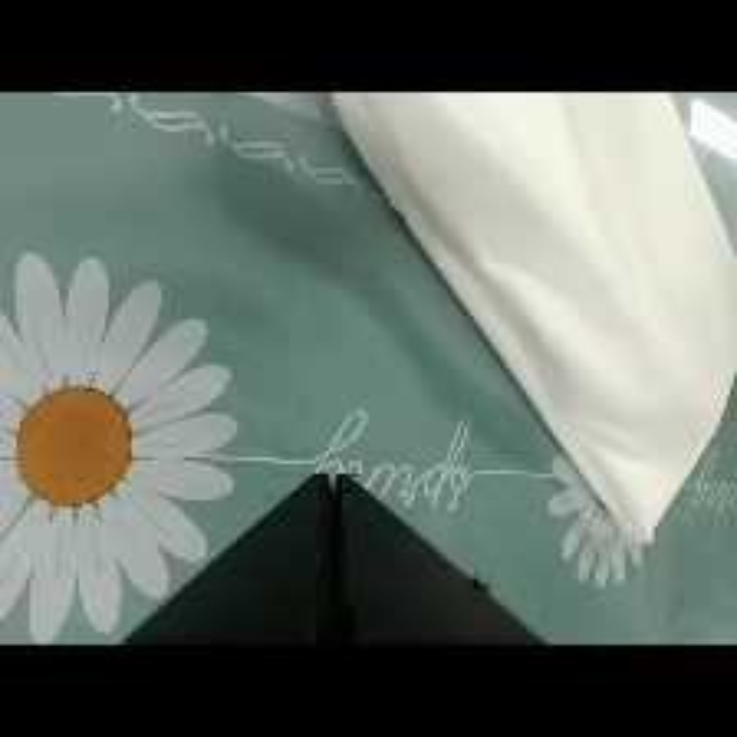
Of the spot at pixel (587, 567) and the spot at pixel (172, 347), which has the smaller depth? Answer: the spot at pixel (172, 347)
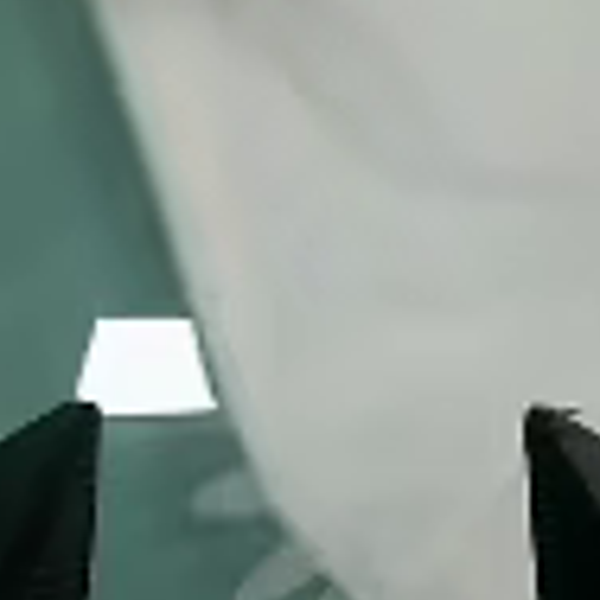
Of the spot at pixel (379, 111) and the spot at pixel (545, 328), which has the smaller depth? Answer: the spot at pixel (379, 111)
